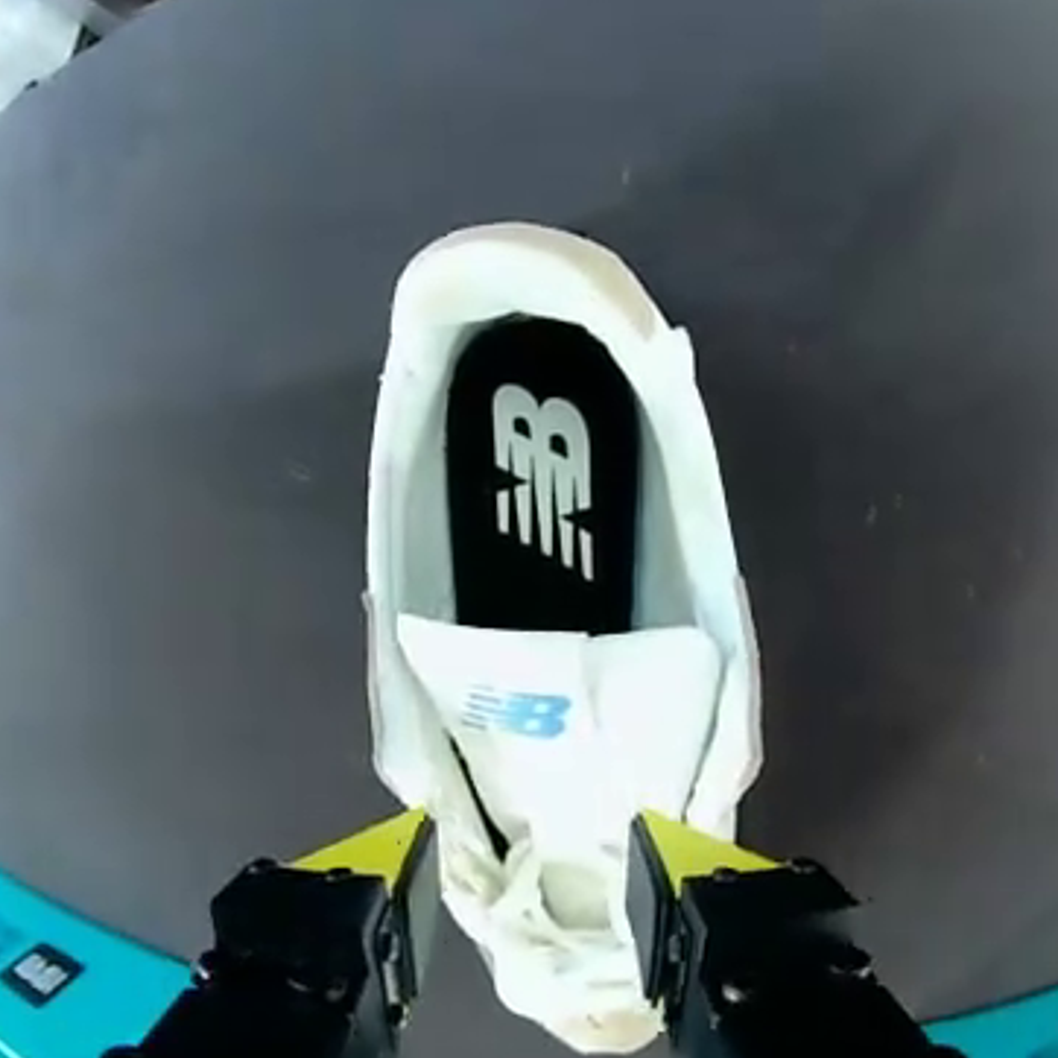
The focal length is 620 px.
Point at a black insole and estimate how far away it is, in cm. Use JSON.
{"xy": [545, 410], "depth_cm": 17.8}
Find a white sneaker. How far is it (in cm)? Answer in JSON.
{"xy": [556, 600], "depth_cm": 18.7}
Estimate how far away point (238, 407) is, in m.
0.241
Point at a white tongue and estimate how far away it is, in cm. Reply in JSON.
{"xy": [583, 732], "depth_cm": 13.5}
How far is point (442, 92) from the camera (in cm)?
20.9
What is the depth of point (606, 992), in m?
0.158
